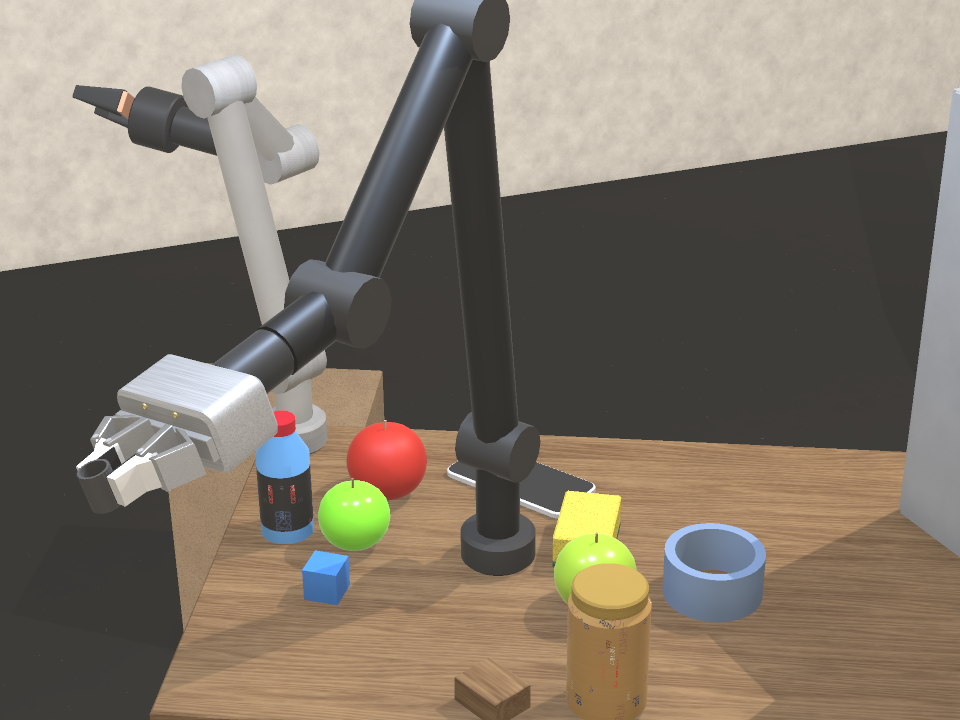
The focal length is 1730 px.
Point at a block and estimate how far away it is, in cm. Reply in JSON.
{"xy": [326, 577], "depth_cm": 164.1}
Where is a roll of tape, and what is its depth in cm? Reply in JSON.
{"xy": [713, 589], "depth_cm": 160.8}
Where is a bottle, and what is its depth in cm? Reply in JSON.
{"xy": [285, 484], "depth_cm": 171.2}
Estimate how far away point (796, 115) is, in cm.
520.0
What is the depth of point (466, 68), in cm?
140.0
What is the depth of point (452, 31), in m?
1.391
